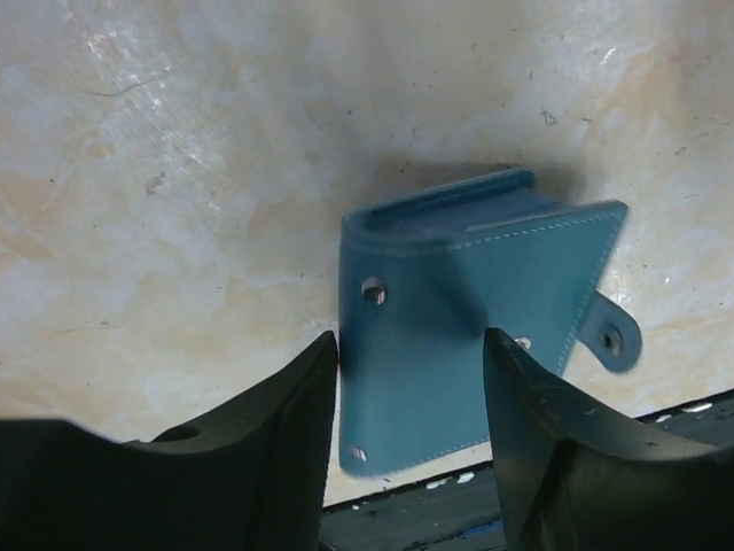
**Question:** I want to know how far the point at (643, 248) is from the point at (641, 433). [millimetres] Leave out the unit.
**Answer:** 119

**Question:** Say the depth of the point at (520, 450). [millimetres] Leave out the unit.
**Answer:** 89

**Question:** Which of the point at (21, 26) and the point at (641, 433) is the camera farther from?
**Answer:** point at (21, 26)

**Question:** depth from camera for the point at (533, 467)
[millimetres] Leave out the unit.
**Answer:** 78

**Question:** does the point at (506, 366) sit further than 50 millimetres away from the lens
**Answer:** yes

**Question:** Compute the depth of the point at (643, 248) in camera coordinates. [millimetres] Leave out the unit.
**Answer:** 170

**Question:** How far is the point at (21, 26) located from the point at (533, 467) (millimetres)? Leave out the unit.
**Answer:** 144

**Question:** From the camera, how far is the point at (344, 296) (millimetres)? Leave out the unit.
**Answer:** 131

